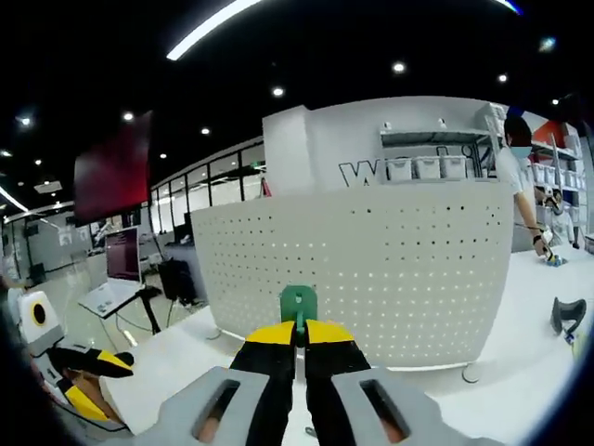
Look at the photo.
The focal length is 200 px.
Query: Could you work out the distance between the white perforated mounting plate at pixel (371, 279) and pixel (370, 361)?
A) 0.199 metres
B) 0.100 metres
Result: A) 0.199 metres
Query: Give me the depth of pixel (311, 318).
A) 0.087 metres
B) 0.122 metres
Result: B) 0.122 metres
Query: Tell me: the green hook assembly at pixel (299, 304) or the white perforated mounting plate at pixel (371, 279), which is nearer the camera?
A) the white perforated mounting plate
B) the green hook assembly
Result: B) the green hook assembly
